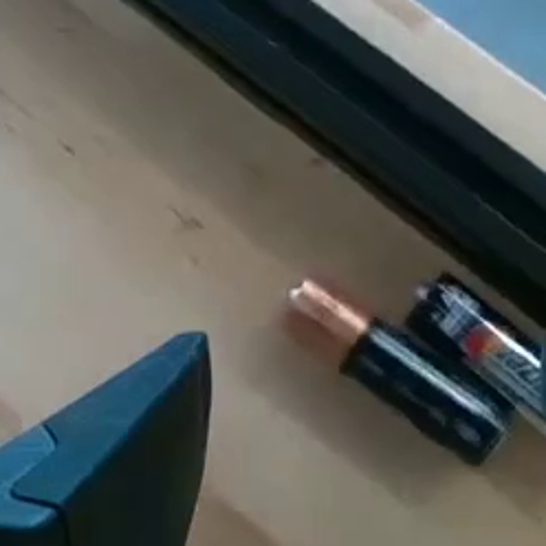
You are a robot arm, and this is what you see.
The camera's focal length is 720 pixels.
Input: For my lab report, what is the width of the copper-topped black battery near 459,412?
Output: About 1.3 centimetres.
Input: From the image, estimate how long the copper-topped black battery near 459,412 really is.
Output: About 5.0 centimetres.
